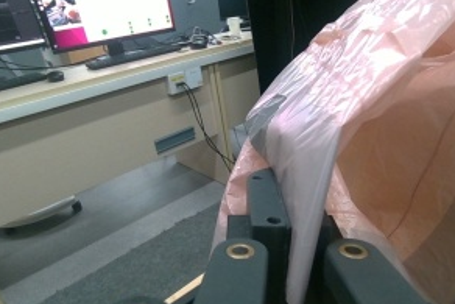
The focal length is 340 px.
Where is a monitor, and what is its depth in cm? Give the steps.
Location: (95, 17)
Edges: (42, 22), (173, 22)
Apparent span = 173 − 42 = 131 px
Actual span ≈ 60.4 cm
Distance from the camera = focal length × actual span / apparent span = 340 × 60.4 / 131 = 156.8 cm
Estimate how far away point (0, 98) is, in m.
1.15
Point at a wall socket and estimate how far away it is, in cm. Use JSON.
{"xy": [190, 77], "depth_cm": 149.1}
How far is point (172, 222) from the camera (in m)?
1.64
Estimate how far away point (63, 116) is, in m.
1.22
